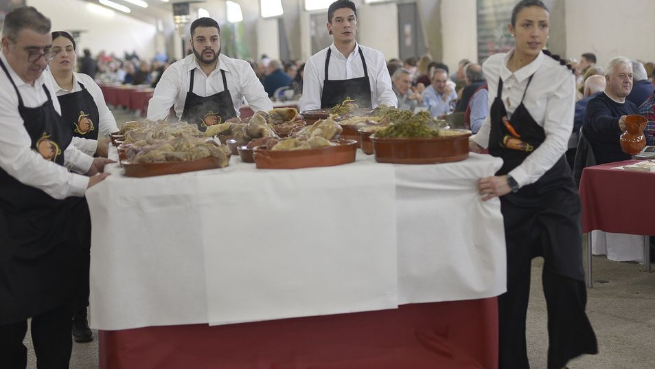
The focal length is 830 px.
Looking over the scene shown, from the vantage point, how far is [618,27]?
37.9 feet

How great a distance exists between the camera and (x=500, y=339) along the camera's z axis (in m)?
3.06

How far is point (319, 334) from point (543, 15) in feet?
4.44

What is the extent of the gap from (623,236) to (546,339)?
1.71m

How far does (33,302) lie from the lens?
2803 mm

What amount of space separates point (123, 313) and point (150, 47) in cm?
3784

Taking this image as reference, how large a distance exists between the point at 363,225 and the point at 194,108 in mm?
1977

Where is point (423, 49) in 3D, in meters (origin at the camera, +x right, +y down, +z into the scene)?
(1.97, -2.78, 16.94)

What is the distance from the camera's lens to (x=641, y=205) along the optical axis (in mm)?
4359

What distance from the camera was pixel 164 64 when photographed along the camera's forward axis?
23.0 metres

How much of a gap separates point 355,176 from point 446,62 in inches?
534

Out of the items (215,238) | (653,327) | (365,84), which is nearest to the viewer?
(215,238)

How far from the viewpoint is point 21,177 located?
2.66 metres

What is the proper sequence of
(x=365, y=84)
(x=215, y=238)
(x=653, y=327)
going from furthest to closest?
(x=365, y=84) → (x=653, y=327) → (x=215, y=238)

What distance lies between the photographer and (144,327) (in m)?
2.71

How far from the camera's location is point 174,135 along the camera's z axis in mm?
3231

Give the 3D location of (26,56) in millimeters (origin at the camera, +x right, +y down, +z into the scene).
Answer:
(-980, -418, 2681)

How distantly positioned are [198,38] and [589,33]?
9.07 meters

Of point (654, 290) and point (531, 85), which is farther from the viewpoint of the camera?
point (654, 290)

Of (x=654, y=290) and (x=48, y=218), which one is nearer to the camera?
(x=48, y=218)

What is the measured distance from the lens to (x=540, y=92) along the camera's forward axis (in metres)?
2.87

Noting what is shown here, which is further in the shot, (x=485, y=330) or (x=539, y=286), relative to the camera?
(x=539, y=286)

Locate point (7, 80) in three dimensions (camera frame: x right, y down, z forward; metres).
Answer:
(-1.05, -0.34, 2.70)
